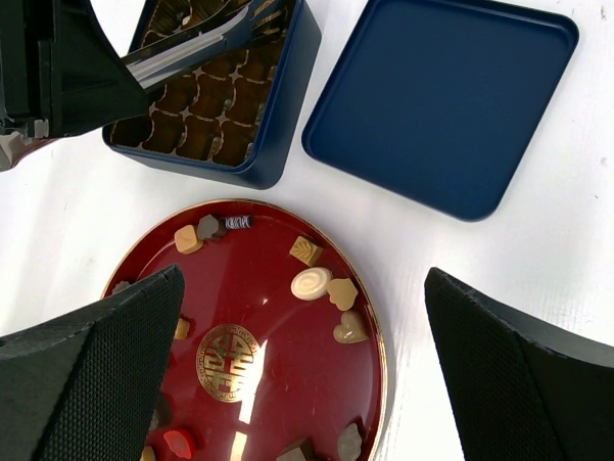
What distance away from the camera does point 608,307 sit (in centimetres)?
28.3

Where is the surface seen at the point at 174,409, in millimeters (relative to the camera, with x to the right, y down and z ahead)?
(-128, 172, 384)

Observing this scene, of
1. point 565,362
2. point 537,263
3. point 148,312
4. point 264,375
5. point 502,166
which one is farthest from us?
point 264,375

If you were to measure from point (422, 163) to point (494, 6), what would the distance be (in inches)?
6.05

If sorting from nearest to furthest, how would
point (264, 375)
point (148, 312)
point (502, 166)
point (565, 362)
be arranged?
point (565, 362), point (148, 312), point (502, 166), point (264, 375)

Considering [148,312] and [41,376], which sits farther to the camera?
[148,312]

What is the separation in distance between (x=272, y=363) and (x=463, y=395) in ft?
0.872

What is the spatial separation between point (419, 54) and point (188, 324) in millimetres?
338

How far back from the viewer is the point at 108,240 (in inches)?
17.89

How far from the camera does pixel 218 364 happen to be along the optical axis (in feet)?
1.232

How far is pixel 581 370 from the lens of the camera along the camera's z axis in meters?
0.064

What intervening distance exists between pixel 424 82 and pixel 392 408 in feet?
0.928

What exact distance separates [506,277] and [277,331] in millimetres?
197

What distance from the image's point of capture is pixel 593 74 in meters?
0.314

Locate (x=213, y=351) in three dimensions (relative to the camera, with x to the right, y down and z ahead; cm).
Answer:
(-8.9, 11.4, 38.0)

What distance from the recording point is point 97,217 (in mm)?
467

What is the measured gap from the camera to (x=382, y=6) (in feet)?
1.280

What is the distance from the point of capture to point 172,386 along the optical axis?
1.277 ft

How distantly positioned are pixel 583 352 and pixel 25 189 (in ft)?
2.029

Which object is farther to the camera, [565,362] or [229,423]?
[229,423]

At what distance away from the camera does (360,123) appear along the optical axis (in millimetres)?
374

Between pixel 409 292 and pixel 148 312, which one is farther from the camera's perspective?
pixel 409 292

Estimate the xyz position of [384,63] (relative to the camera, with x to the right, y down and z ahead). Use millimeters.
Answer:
(74, -158, 377)
